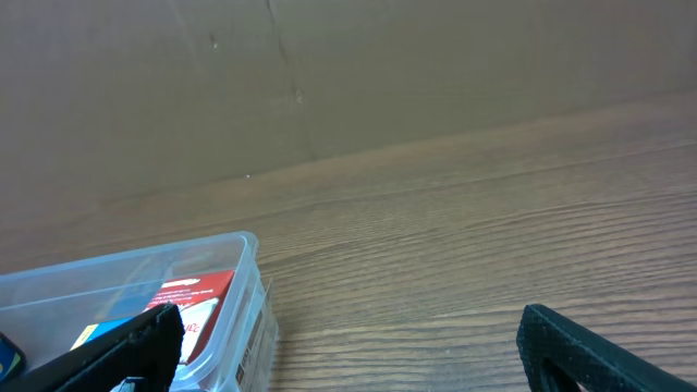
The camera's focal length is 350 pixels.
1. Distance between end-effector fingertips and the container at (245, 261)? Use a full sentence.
Measured at the fingertips, my distance to the container at (245, 261) is 19.3 centimeters.
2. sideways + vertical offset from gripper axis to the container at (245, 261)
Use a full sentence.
In the gripper's own frame, pointing the fingers straight at the container at (245, 261) calls for a shift of 7.8 centimeters left and 8.9 centimeters down.
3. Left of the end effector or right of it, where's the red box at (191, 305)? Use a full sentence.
For alignment with the red box at (191, 305), the direction of travel is left.
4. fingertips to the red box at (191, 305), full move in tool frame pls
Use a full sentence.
Using the gripper's own axes, the move from the fingertips to the red box at (191, 305) is 11.8 centimeters left, 11.6 centimeters down and 13.5 centimeters forward.
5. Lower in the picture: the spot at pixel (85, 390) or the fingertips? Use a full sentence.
The spot at pixel (85, 390) is lower in the picture.
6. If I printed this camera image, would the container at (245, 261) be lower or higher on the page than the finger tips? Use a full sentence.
The container at (245, 261) is higher in the camera image.
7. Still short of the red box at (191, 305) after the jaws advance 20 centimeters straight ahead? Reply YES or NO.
NO
